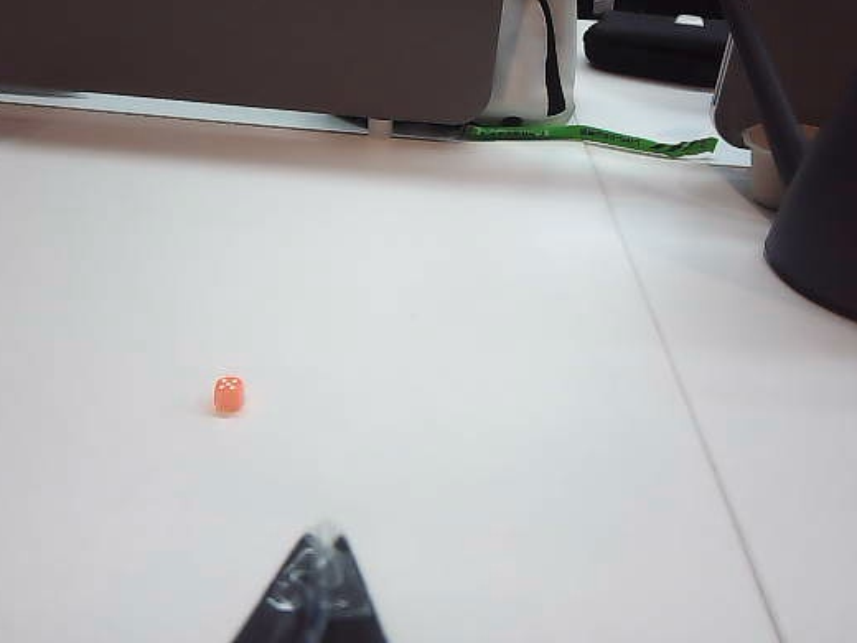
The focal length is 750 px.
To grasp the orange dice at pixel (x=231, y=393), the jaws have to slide left.
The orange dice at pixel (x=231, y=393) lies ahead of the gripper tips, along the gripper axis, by 7.8 inches.
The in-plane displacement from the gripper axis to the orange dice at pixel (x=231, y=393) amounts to 2.8 inches left and 6.3 inches down.
